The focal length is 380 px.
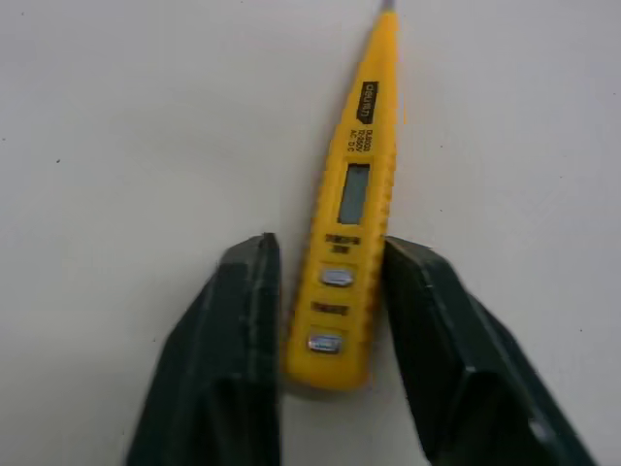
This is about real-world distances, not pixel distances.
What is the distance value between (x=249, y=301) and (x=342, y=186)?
0.042 metres

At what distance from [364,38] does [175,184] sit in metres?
0.076

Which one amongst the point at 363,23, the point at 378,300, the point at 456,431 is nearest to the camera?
the point at 456,431

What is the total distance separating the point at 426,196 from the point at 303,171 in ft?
0.114

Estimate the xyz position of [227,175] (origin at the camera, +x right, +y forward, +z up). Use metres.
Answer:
(-0.024, 0.109, 0.016)

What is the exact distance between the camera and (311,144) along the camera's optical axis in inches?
4.36

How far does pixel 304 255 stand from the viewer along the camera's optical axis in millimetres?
100

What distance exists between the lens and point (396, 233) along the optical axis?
0.332ft

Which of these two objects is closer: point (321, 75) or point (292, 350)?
point (292, 350)

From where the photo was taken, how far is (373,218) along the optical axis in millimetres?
91

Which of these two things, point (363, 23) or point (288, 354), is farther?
point (363, 23)

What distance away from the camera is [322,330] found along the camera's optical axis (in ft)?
0.272

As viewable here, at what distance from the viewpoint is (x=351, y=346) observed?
0.081 metres

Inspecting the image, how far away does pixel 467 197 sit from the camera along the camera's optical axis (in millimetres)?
105

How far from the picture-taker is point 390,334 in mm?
90

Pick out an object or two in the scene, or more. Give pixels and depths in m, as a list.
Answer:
- yellow tester pen [349, 222]: 0.091 m

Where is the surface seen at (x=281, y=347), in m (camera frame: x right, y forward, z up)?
(-0.006, 0.079, -0.024)

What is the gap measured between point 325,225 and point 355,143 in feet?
0.082
